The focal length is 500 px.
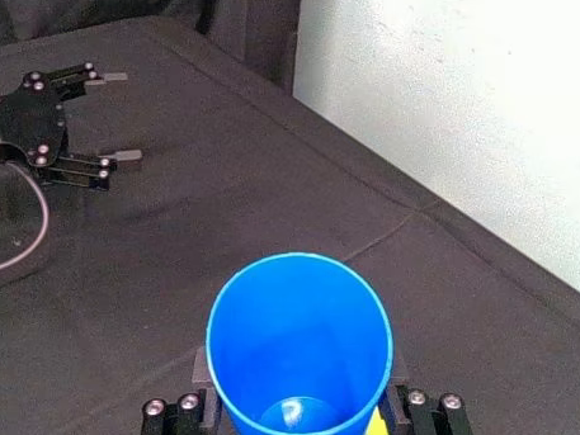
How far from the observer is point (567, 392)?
35.5 cm

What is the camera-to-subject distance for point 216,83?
0.649 m

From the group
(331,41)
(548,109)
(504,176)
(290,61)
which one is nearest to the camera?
(548,109)

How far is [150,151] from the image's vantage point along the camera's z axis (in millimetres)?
531

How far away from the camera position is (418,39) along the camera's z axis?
2.524ft

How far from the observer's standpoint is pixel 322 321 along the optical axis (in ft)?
0.603

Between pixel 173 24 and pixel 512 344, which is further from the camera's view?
pixel 173 24

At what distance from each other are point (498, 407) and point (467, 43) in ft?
1.742

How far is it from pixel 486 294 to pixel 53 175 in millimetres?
347

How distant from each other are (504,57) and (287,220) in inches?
16.19

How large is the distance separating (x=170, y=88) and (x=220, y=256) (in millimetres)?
301

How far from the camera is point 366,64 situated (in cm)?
87.8

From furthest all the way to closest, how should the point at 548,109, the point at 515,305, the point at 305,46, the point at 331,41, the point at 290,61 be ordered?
the point at 305,46 → the point at 331,41 → the point at 290,61 → the point at 548,109 → the point at 515,305

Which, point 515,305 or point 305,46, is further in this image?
point 305,46

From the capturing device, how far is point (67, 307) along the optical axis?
0.379m

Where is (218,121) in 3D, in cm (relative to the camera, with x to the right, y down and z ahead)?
(-8.4, -11.4, 58.3)

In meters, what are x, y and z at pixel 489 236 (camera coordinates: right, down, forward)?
(0.181, 0.017, 0.464)

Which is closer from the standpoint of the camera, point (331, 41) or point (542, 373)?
point (542, 373)

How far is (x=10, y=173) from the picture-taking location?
1.607ft

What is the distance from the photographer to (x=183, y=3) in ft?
2.634

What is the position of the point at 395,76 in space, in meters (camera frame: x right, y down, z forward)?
(0.175, -0.235, 0.835)

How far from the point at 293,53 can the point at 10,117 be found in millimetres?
558

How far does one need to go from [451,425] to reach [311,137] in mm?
446
